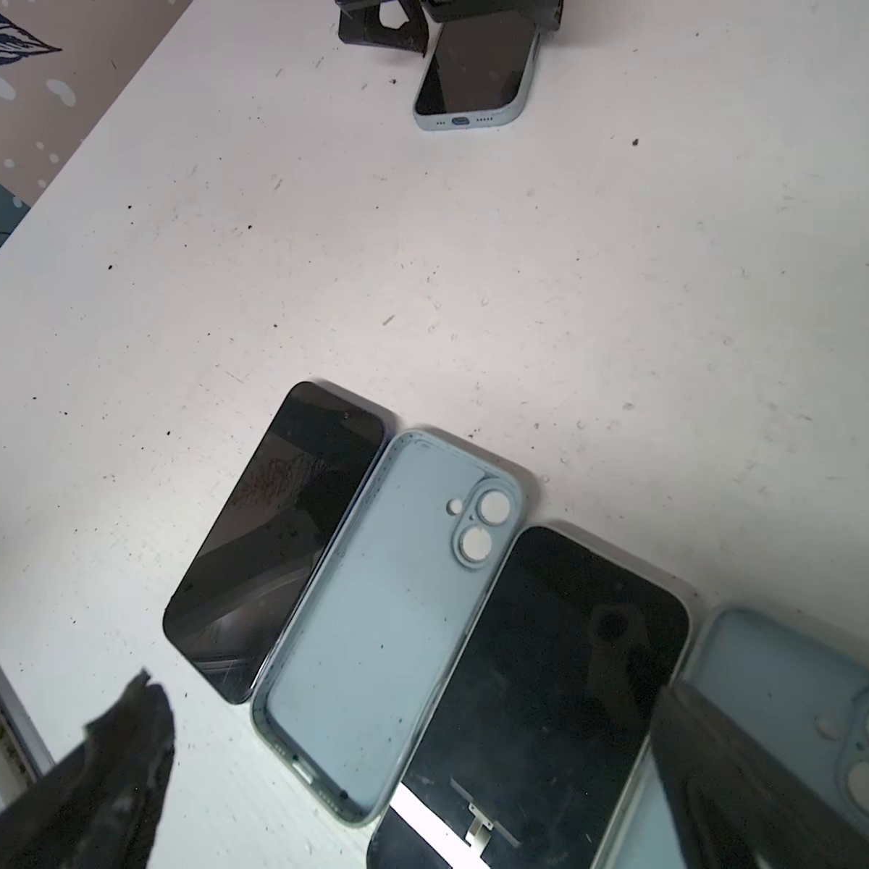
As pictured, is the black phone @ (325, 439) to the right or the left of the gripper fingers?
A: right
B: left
B: left
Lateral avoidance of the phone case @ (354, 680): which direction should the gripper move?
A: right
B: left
A: right
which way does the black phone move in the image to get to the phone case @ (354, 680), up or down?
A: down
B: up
A: down
